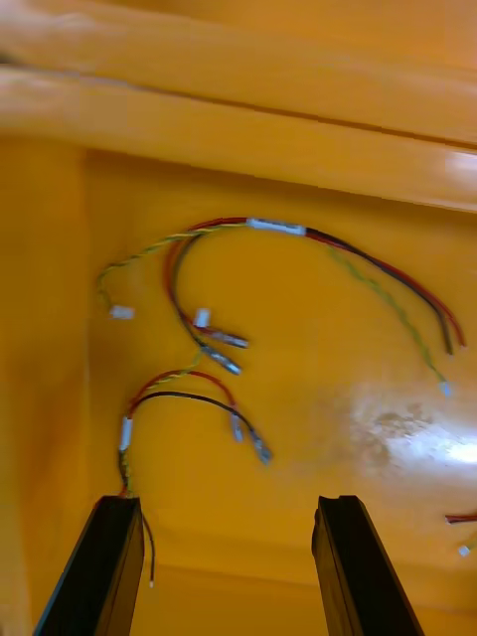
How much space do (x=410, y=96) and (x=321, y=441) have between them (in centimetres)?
17.6

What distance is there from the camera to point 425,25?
0.137 m

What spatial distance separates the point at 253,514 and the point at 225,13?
258 mm

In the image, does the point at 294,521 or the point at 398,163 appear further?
the point at 294,521

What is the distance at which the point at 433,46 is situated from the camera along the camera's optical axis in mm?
140

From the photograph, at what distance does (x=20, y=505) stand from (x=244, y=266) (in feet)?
0.454

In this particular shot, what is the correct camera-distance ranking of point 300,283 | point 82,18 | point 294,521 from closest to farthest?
point 82,18 → point 300,283 → point 294,521

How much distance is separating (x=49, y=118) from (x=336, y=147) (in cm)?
7.2

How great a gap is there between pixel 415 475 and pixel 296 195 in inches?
6.94

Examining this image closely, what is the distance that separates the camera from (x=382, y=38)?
14.0 cm

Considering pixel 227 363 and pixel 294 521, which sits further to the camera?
pixel 294 521

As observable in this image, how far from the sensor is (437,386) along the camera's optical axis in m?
0.200

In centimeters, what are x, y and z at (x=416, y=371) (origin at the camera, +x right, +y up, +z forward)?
(9.4, -2.7, 19.7)

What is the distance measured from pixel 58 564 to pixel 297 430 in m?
0.154

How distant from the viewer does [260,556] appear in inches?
10.41

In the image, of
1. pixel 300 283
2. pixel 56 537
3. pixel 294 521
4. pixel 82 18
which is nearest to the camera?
pixel 82 18

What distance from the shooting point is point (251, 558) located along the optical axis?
26.6cm

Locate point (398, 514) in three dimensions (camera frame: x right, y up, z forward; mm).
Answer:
(105, -122, 242)

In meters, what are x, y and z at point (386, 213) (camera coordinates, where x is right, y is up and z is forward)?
(0.066, 0.044, 0.165)

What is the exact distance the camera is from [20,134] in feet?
0.325

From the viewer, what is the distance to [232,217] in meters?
0.169

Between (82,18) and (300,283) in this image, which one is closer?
(82,18)

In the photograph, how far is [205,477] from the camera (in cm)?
23.4
